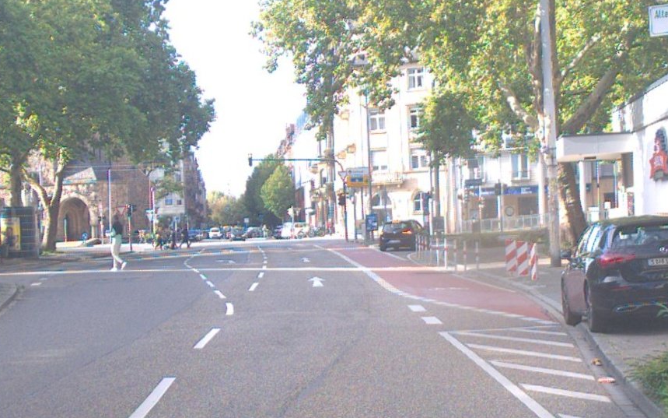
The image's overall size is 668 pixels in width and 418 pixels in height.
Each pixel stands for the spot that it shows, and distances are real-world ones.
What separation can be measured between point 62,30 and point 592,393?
55168mm

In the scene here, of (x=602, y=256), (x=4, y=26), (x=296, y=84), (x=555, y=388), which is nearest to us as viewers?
(x=555, y=388)

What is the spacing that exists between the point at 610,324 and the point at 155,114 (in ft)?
191

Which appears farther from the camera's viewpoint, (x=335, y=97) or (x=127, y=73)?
(x=127, y=73)

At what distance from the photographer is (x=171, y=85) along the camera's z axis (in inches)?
2871

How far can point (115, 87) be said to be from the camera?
232ft

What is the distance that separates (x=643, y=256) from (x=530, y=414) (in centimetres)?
590

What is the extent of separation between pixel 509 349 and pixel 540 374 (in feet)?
8.34

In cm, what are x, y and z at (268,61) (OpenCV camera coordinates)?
(-242, -520, 4647)

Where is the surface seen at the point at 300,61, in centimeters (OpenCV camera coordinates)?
(-122, -515, 4609)

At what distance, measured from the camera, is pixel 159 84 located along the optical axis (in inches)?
2925

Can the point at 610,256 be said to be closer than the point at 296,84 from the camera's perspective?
Yes

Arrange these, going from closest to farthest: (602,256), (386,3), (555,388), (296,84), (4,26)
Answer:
1. (555,388)
2. (602,256)
3. (386,3)
4. (296,84)
5. (4,26)

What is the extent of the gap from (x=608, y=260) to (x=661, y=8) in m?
5.27

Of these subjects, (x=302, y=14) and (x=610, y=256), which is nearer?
(x=610, y=256)

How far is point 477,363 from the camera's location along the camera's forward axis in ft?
43.0

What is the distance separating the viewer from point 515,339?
1596 centimetres

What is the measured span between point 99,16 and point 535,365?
6099 centimetres

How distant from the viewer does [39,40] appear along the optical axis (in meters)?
57.9

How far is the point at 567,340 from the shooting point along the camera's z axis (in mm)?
15793

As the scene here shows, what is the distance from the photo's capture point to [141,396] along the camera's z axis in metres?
11.2

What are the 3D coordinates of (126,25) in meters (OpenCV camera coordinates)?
(-12.51, -10.55, 76.06)

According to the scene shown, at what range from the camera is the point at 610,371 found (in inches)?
500
